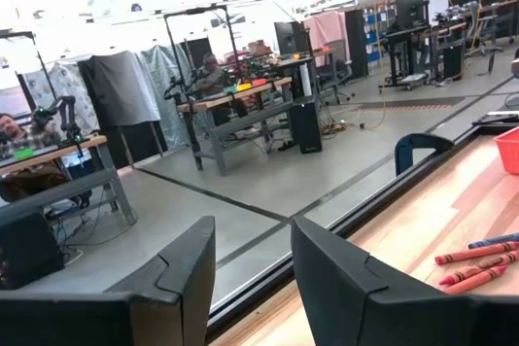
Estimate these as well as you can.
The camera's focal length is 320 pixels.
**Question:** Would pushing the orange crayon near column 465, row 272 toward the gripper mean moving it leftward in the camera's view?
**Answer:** Yes.

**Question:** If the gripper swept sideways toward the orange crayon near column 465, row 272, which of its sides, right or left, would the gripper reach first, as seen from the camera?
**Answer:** Left.

